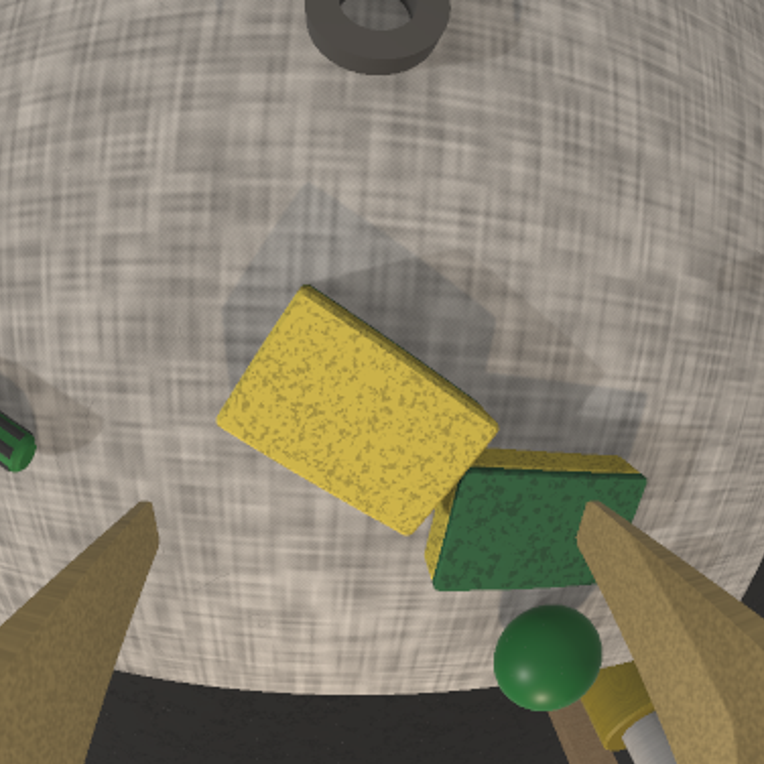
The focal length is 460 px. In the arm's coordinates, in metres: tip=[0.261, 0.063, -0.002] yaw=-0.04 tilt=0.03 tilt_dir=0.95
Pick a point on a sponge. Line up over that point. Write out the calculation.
Sponge: at (356, 413)
Spot straight below the gripper: (356, 410)
Offset right in the image ~ 0.000 m
Offset up in the image ~ -0.001 m
Image right, in the arm's axes = (cos(yaw), sin(yaw)) = (cos(-0.04), sin(-0.04)) = (0.999, -0.040)
Image up, in the arm's axes = (-sin(yaw), cos(yaw)) = (0.040, 0.999)
Move = offset right * image right + offset up * image up = 0.000 * (0.999, -0.040) + (-0.001) * (0.040, 0.999) = (0.000, -0.001) m
New position = tip + move = (0.261, 0.063) + (0.000, -0.001) = (0.261, 0.062) m
Length of the move = sqrt(0.000**2 + (-0.001)**2) = 0.001 m
Lined up to begin with (within 0.02 m)? 0.001 < 0.02, so yes
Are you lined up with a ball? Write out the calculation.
Ball: at (547, 657)
Spot straight below the gripper: (356, 410)
Offset right in the image ~ 0.105 m
Offset up in the image ~ -0.131 m
Image right, in the arm's axes = (cos(yaw), sin(yaw)) = (cos(-0.04), sin(-0.04)) = (0.999, -0.040)
Image up, in the arm's axes = (-sin(yaw), cos(yaw)) = (0.040, 0.999)
Move = offset right * image right + offset up * image up = 0.105 * (0.999, -0.040) + (-0.131) * (0.040, 0.999) = (0.100, -0.135) m
New position = tip + move = (0.261, 0.063) + (0.100, -0.135) = (0.361, -0.072) m
Length of the move = sqrt(0.100**2 + (-0.135)**2) = 0.168 m
Lined up (within 0.02 m)? 0.168 >= 0.02, so no
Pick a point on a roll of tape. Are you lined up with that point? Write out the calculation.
Roll of tape: at (376, 45)
Spot straight below the gripper: (356, 410)
Offset right in the image ~ 0.006 m
Offset up in the image ~ 0.145 m
Image right, in the arm's axes = (cos(yaw), sin(yaw)) = (cos(-0.04), sin(-0.04)) = (0.999, -0.040)
Image up, in the arm's axes = (-sin(yaw), cos(yaw)) = (0.040, 0.999)
Move = offset right * image right + offset up * image up = 0.006 * (0.999, -0.040) + 0.145 * (0.040, 0.999) = (0.012, 0.145) m
New position = tip + move = (0.261, 0.063) + (0.012, 0.145) = (0.273, 0.208) m
Length of the move = sqrt(0.012**2 + 0.145**2) = 0.145 m
Lined up (within 0.02 m)? 0.145 >= 0.02, so no
